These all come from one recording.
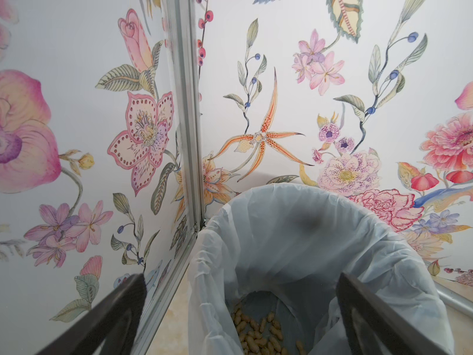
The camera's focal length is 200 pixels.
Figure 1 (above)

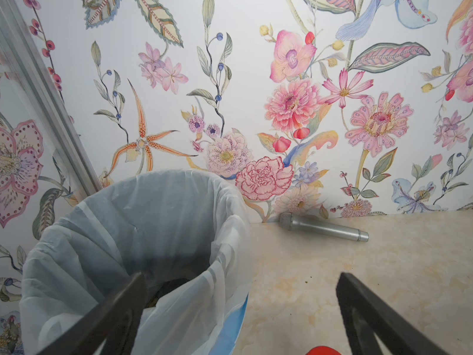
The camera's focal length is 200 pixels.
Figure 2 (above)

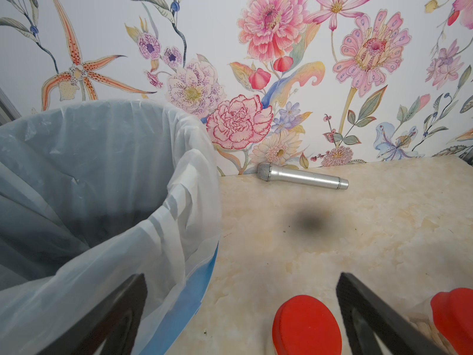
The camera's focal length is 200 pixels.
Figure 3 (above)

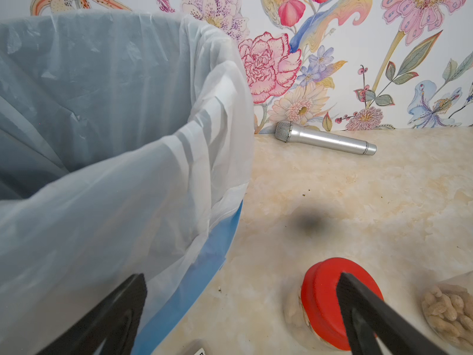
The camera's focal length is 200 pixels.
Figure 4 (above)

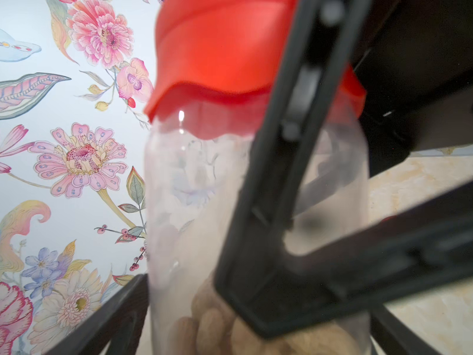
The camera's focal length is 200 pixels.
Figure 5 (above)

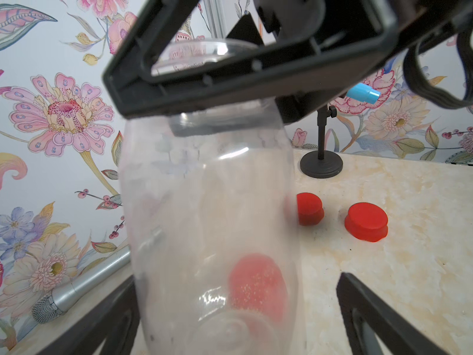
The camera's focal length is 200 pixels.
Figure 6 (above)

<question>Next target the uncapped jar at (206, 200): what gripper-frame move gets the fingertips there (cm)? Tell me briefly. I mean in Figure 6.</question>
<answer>That's 1.5 centimetres left, 4.0 centimetres up and 0.9 centimetres forward.</answer>
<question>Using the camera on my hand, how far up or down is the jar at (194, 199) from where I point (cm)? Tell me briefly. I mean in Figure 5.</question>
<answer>4.9 centimetres up.</answer>
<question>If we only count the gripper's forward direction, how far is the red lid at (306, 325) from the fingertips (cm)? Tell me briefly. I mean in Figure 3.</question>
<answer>Roughly 5.9 centimetres.</answer>
